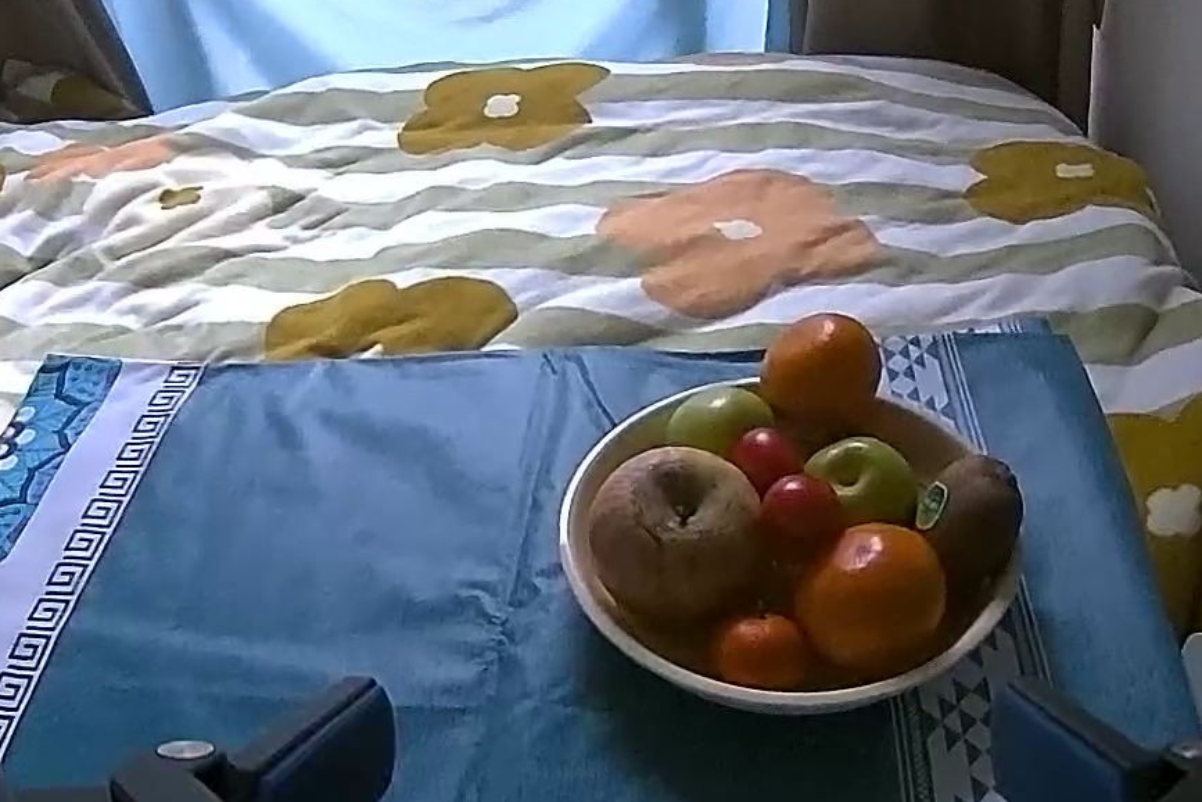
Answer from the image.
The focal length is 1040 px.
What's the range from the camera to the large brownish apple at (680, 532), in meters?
0.402m.
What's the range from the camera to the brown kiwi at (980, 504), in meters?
0.413m.
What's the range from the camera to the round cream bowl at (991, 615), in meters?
0.399m.
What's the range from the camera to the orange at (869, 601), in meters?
0.392m.
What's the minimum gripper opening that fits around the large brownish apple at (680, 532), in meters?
0.069m, roughly.
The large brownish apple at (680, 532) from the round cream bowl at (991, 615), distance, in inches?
I'd say 5.1in.
